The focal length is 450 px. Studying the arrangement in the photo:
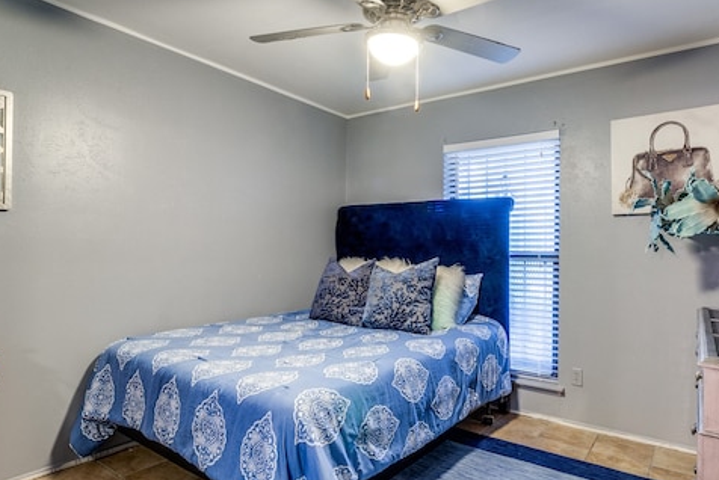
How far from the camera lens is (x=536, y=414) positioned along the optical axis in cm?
320

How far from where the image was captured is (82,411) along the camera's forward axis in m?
2.40

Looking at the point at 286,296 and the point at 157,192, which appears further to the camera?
the point at 286,296

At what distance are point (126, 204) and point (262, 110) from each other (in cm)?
131

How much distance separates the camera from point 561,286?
3140mm

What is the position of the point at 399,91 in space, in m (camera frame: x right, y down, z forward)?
(0.32, -1.18, 3.65)

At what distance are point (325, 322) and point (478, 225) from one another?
1.34 meters

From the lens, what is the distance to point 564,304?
312cm

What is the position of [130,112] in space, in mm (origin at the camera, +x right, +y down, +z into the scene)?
(-1375, -764, 2773)

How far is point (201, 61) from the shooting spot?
314cm

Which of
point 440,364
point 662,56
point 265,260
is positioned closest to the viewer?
point 440,364

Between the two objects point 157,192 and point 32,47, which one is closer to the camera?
point 32,47

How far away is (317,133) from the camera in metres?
4.07

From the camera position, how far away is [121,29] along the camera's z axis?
273 cm

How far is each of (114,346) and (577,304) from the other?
2.91 metres

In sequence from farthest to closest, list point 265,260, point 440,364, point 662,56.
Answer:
point 265,260, point 662,56, point 440,364

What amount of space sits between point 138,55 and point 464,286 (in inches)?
101

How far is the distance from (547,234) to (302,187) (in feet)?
6.58

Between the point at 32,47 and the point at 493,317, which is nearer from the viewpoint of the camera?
the point at 32,47

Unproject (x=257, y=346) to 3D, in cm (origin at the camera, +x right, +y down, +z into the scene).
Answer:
(-55, 58, 241)

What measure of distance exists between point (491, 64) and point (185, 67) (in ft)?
6.70

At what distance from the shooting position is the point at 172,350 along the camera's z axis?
7.37ft

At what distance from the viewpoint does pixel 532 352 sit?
3.26m
